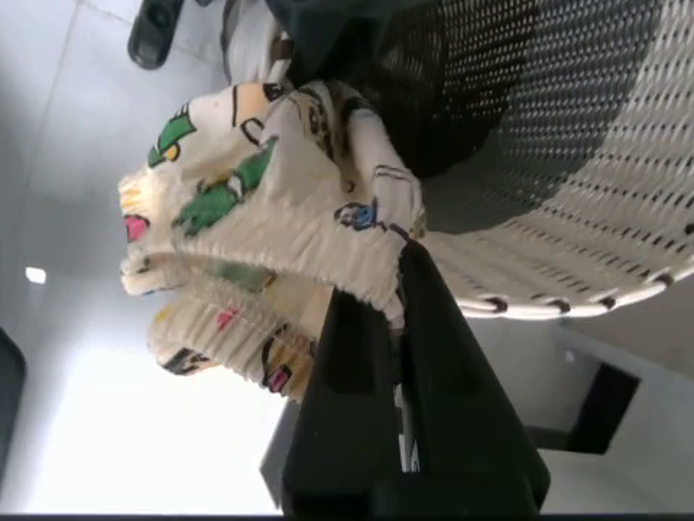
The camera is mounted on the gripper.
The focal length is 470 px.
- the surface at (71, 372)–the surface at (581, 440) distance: 106 centimetres
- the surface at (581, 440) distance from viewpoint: 108 centimetres
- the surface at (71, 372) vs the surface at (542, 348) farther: The surface at (542, 348)
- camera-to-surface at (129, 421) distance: 64 centimetres
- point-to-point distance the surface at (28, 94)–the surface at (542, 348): 97 centimetres
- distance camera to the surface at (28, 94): 48 centimetres
